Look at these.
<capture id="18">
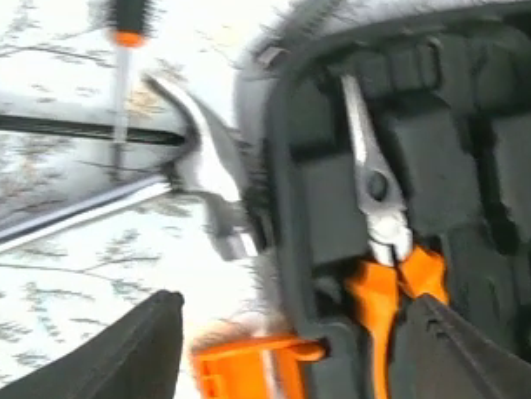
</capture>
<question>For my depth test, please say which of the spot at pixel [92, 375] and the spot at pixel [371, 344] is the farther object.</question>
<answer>spot at pixel [371, 344]</answer>
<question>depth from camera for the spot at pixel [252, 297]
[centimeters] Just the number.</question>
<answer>27</answer>
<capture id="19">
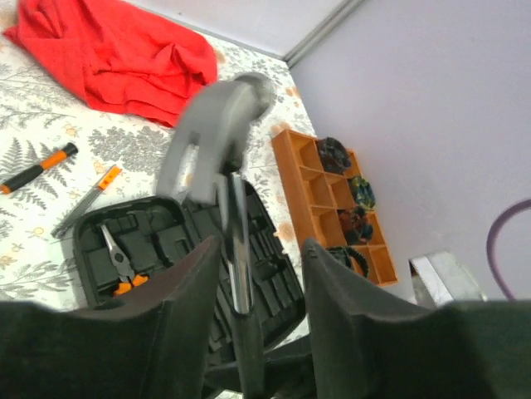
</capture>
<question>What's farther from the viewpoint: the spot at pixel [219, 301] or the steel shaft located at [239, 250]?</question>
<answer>spot at pixel [219, 301]</answer>
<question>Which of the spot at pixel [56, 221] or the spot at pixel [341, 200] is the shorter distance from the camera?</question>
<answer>spot at pixel [56, 221]</answer>
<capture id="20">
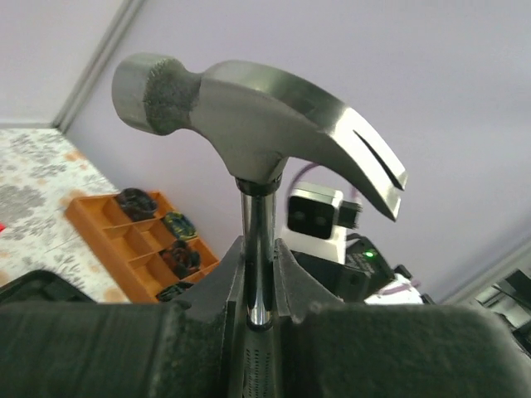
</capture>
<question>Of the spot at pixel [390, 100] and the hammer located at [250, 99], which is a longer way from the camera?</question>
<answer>spot at pixel [390, 100]</answer>
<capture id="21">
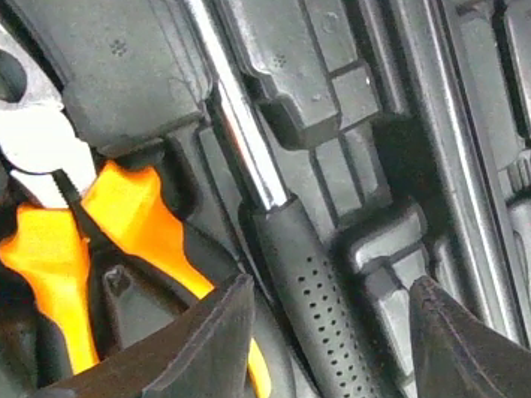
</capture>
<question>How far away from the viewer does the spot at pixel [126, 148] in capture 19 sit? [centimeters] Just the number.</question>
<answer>46</answer>
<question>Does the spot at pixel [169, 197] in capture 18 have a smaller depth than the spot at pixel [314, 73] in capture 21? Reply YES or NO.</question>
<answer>NO.</answer>
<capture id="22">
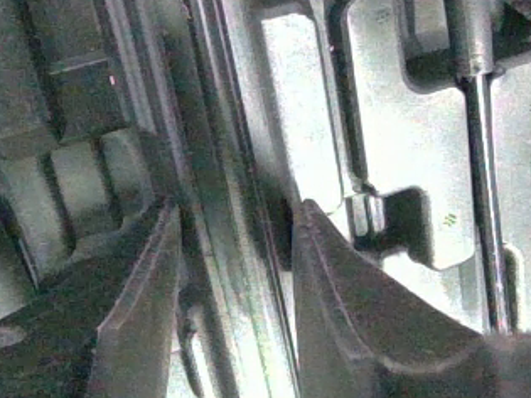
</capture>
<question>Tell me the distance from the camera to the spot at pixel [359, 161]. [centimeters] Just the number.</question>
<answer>15</answer>
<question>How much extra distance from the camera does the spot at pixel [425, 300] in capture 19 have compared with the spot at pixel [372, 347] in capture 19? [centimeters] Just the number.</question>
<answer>11</answer>
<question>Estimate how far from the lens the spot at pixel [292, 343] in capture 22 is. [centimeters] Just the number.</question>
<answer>8</answer>
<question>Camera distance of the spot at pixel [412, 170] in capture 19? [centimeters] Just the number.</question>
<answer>75</answer>
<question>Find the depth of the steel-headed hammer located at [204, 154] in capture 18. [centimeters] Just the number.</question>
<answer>24</answer>
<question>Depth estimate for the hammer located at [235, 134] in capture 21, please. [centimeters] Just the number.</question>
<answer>16</answer>
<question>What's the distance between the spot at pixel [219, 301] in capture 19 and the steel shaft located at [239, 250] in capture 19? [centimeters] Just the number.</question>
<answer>33</answer>
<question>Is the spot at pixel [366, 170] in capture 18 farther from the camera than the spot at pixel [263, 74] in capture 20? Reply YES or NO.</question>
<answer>YES.</answer>
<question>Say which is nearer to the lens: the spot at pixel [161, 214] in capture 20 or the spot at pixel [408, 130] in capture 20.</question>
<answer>spot at pixel [408, 130] in capture 20</answer>
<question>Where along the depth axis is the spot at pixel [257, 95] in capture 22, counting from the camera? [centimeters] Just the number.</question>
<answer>13</answer>
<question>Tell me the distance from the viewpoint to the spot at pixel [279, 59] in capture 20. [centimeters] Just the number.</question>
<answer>74</answer>
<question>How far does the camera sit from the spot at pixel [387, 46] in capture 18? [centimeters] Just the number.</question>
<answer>27</answer>
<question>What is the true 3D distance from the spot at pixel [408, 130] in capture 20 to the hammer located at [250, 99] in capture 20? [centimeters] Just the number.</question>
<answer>72</answer>
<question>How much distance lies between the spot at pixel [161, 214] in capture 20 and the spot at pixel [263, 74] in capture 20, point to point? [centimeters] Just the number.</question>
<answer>83</answer>
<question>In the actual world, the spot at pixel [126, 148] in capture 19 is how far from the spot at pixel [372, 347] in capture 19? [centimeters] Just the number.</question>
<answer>47</answer>
